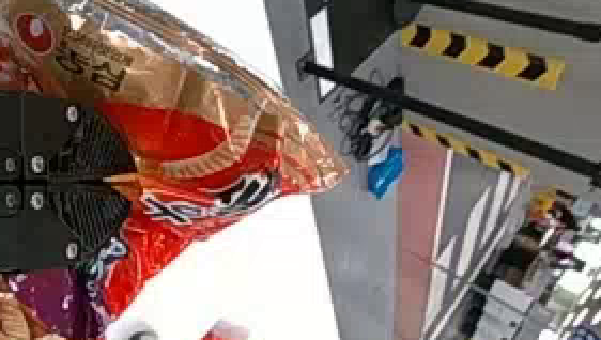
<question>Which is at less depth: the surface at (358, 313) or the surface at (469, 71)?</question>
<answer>surface at (469, 71)</answer>
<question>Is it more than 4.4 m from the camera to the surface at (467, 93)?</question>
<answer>No</answer>
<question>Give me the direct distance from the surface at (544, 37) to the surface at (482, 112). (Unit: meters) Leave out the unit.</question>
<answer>0.45</answer>
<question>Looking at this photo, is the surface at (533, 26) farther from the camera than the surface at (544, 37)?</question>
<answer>No</answer>
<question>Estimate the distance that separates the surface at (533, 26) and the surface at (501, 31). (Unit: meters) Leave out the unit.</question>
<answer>0.42</answer>
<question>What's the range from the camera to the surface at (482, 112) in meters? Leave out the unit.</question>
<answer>2.49</answer>
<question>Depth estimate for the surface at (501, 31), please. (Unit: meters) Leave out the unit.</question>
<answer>2.43</answer>
